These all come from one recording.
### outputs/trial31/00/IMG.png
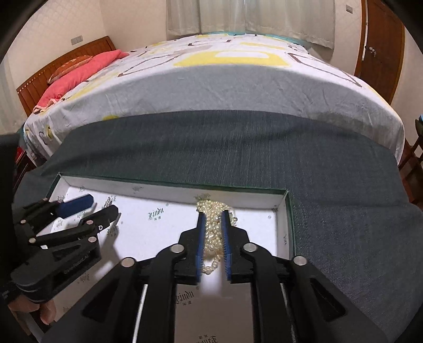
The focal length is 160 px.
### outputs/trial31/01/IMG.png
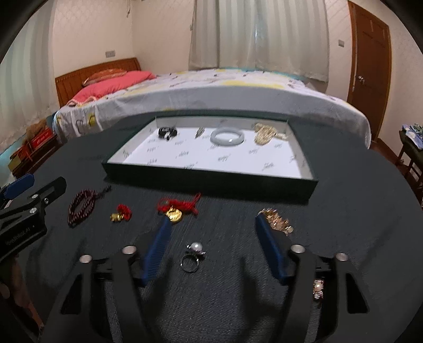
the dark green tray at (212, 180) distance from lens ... 0.199 meters
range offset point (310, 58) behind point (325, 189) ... 0.990 meters
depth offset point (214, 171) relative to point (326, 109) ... -0.254 meters
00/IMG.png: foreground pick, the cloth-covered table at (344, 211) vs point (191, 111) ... The cloth-covered table at (344, 211)
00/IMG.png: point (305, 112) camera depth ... 0.263 meters
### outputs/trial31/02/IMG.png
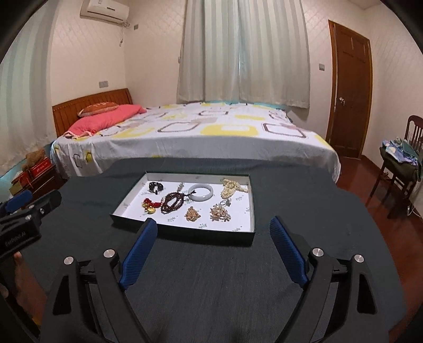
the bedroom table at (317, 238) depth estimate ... 0.285 meters
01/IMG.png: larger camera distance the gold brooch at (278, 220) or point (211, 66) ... Point (211, 66)
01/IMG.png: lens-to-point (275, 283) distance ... 0.117 meters
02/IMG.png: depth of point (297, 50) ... 1.286 meters
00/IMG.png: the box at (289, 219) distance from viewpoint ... 0.118 meters
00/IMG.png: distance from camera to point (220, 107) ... 0.301 meters
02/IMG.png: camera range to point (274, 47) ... 1.335 meters
